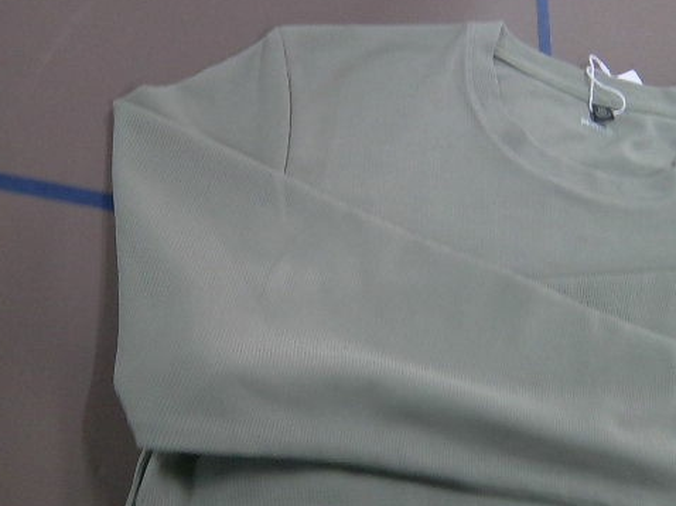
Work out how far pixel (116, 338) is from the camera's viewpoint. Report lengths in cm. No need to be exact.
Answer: about 33 cm
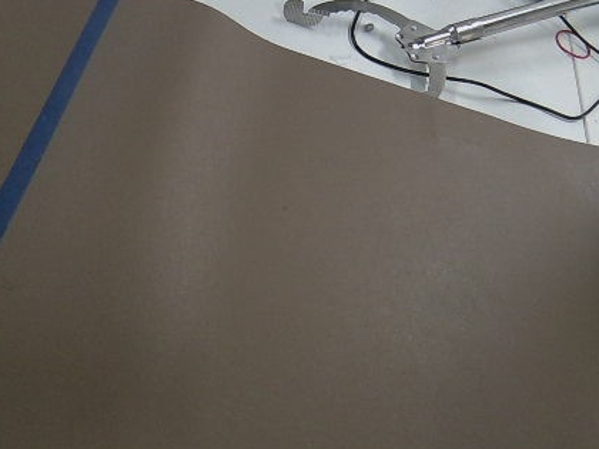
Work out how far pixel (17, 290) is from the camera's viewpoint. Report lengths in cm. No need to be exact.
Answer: about 27 cm
